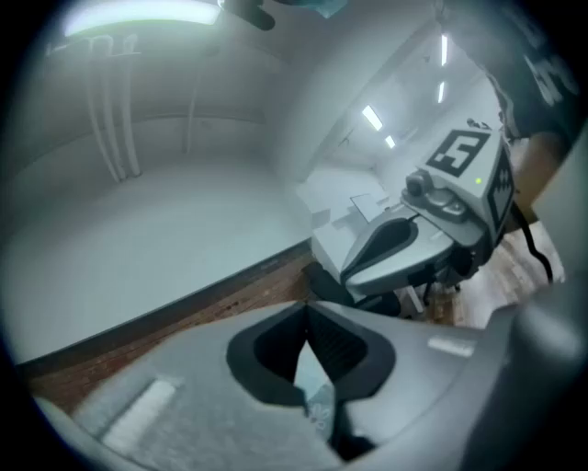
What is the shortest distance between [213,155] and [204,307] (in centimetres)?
191.4

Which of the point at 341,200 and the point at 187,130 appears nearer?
the point at 187,130

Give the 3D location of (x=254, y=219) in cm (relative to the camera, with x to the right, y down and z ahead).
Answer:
(-50.3, -15.8, 147.7)

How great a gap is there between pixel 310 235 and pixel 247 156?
5.248ft

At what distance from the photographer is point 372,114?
2.251 meters

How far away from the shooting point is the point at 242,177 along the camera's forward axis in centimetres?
170.2

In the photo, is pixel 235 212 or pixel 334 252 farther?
pixel 334 252

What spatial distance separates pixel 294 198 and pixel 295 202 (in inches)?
2.44

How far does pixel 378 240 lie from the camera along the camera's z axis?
116mm

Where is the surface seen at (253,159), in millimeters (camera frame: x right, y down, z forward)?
(-743, -1184, 1993)

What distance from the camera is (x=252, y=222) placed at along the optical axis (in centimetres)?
144.9

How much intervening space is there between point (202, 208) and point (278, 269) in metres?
1.042

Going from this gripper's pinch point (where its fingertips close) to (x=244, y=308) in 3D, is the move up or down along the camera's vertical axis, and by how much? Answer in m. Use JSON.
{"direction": "down", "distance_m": 0.628}

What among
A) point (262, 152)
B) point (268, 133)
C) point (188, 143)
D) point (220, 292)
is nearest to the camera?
point (220, 292)

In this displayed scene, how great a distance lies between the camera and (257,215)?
1.525 meters

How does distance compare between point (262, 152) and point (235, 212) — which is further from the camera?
point (262, 152)

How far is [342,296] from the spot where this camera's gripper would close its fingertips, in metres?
1.534

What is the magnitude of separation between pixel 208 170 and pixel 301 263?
66.19 inches

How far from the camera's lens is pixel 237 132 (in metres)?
1.673

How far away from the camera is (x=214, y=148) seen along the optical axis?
5.526ft

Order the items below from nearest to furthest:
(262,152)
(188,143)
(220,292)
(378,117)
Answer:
(220,292)
(188,143)
(262,152)
(378,117)

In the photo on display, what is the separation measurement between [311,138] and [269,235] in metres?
1.237

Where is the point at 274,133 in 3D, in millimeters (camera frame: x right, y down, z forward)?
(-379, -1490, 1784)

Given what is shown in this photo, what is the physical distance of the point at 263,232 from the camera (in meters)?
1.456

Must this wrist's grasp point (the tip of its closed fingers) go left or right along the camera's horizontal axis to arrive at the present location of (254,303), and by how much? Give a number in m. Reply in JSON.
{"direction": "left", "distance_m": 0.437}

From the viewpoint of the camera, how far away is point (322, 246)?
1.712 m

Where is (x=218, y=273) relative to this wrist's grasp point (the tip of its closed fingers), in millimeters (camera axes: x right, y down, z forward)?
(-692, 283, 931)
